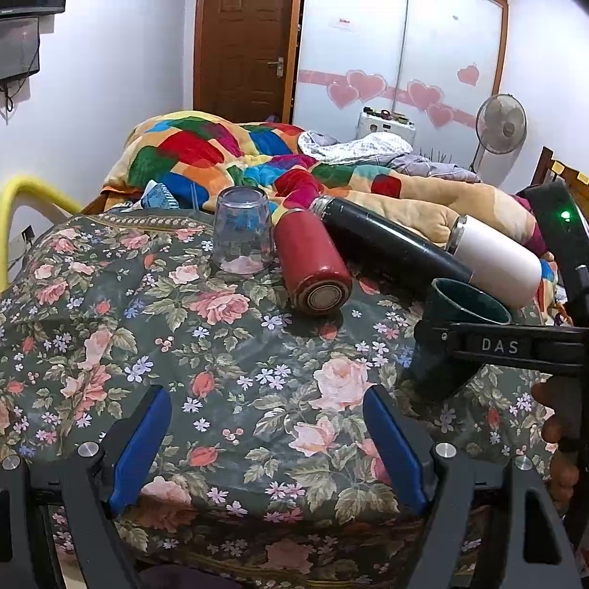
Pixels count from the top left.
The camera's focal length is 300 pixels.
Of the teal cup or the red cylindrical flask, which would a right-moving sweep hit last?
The teal cup.
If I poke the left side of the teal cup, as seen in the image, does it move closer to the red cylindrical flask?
No.
